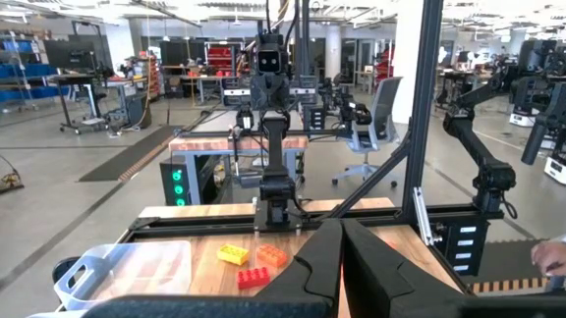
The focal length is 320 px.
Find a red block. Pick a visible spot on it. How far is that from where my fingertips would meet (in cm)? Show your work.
Where the fingertips would meet: pixel (346, 235), depth ≈ 11.0 cm
Red block: pixel (254, 278), depth ≈ 62.7 cm
Forward = object depth - fingertip depth = 62.7 - 11.0 = 51.7 cm
Right of the fingertips ≈ -13.4 cm
Down from the fingertips ≈ 17.6 cm
Straight-line distance = √(forward² + right² + down²) = √(51.7² + (-13.4)² + 17.6²) = 56.2 cm
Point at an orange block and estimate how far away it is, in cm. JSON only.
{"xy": [271, 255], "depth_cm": 70.0}
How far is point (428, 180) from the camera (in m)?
3.274
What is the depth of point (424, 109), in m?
0.752
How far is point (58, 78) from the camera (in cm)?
464.7
